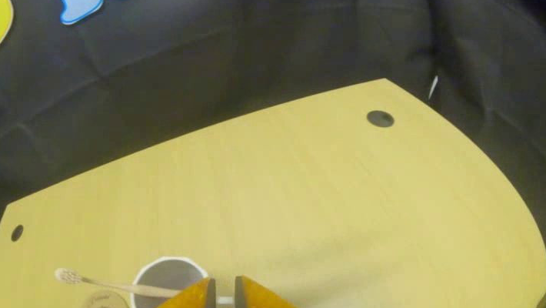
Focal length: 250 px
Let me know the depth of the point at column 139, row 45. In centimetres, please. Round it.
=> About 44 cm from the camera.
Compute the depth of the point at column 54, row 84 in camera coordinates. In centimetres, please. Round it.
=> It's 40 cm away.
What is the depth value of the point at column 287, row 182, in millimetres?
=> It's roughly 395 mm from the lens.
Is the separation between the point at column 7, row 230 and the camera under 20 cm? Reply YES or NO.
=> NO
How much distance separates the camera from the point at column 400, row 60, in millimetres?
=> About 648 mm from the camera.
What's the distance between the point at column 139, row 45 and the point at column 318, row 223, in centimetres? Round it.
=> Around 51 cm, point to point.
